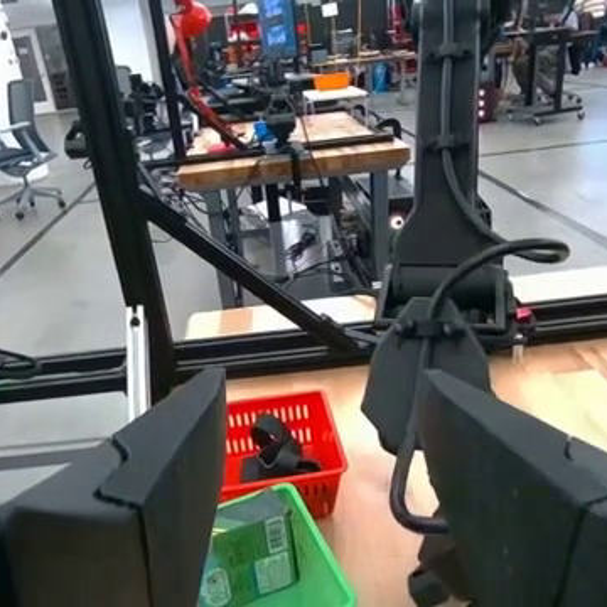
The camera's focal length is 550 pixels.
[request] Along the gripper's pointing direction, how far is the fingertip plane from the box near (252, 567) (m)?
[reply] Approx. 0.199 meters.
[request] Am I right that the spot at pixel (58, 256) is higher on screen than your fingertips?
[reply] Yes.
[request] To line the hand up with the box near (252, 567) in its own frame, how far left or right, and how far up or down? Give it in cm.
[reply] 2.9 centimeters left / 25.6 centimeters down.
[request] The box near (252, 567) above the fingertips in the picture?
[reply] No.
